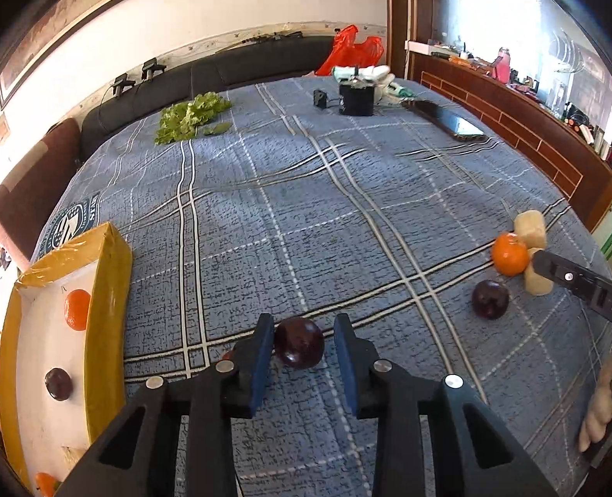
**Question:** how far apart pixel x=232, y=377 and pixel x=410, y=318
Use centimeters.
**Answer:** 11.4 cm

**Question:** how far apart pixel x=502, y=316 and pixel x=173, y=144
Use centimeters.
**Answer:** 43.3 cm

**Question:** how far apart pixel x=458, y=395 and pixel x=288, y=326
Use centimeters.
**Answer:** 8.7 cm

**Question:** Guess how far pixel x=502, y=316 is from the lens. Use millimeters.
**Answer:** 126 mm

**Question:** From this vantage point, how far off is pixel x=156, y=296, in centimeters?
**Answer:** 15.7 cm

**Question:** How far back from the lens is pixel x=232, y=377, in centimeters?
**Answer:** 6.9 cm

